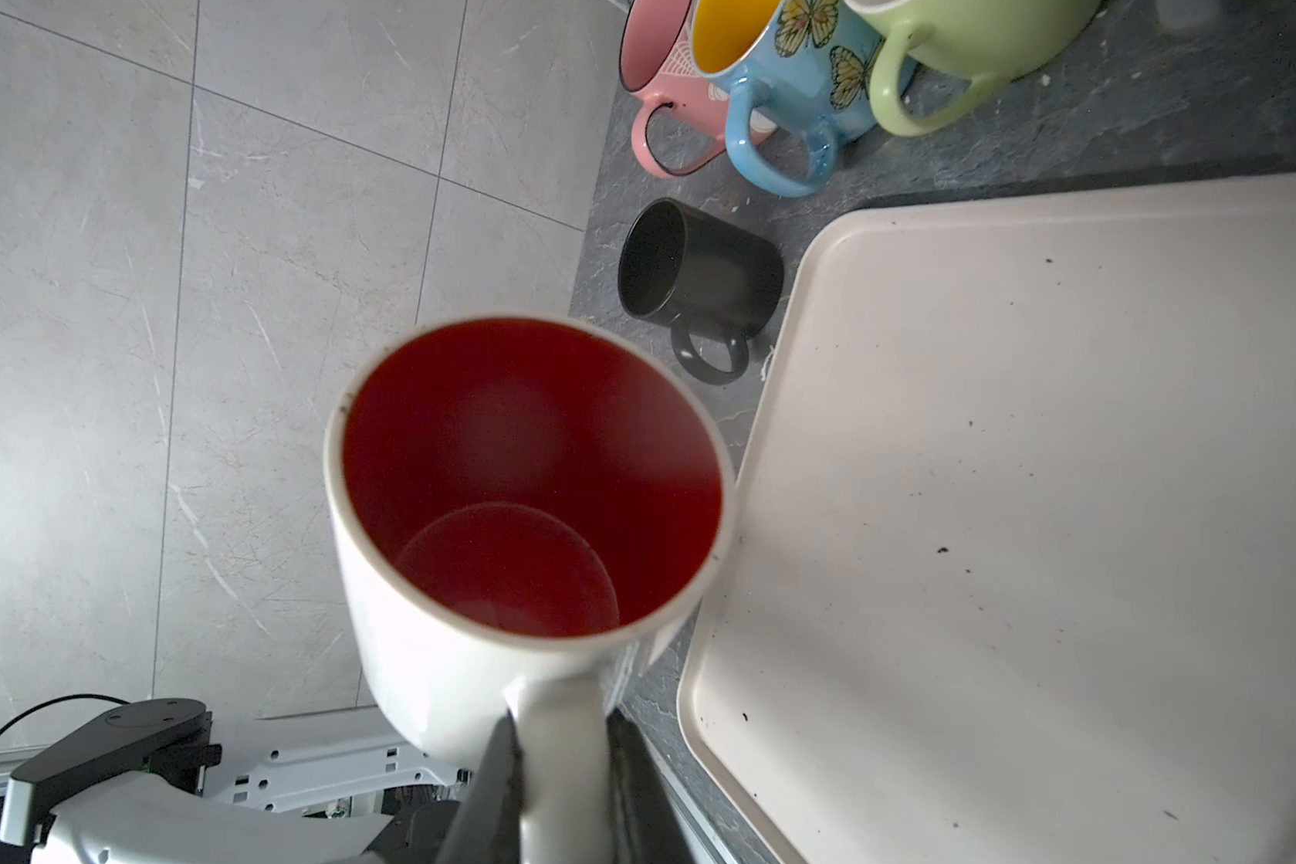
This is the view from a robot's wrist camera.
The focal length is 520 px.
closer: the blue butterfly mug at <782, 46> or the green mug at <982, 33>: the green mug
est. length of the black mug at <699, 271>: 121 mm
